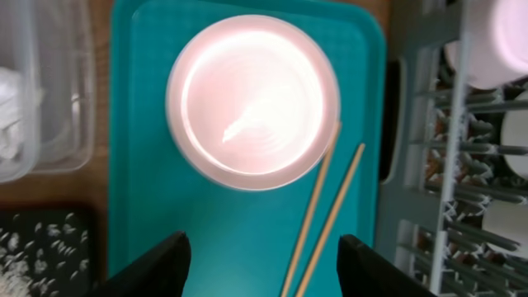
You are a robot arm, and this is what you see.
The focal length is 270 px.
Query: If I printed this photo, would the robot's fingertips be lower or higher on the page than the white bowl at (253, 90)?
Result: In the photo, the robot's fingertips appear lower than the white bowl at (253, 90).
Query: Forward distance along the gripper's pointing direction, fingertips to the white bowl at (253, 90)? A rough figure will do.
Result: The white bowl at (253, 90): 0.23 m.
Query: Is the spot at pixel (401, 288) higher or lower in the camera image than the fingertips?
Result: The spot at pixel (401, 288) is lower in the camera image.
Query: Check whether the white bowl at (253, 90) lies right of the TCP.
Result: Nope
